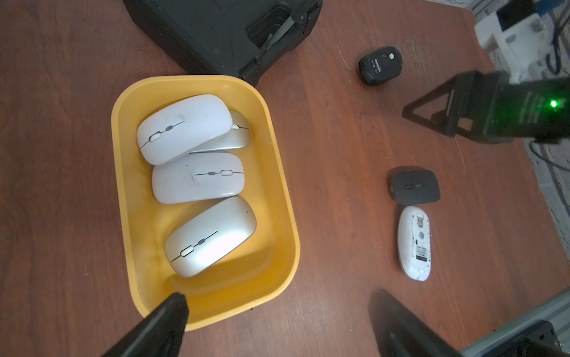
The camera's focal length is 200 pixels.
Q1. In the direction the gripper is pointing, how far off is the storage box at column 250, row 277 (inches)?
A1. 5 in

Q2. Where's the white mouse at column 194, row 120 relative to you, gripper frame, all three ways (inches)?
A2. 4 in to the left, then 2 in up, then 7 in forward

Q3. How far from the camera would you say the silver mouse at column 220, row 228 is (inches)?
A3. 9 in

Q4. Please estimate how far the dark mouse at column 414, row 186 lies ahead of the gripper tips along its pointing axis. Answer in inches.
A4. 10 in

